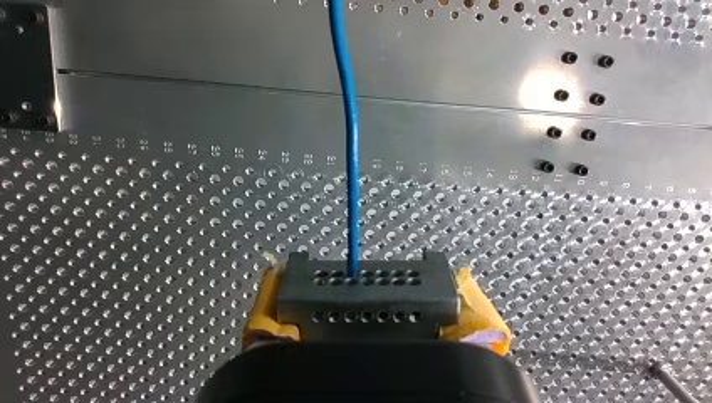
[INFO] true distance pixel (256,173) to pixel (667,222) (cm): 37.1
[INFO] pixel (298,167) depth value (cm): 44.0
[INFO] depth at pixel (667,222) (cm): 45.8
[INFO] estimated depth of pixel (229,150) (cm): 43.5
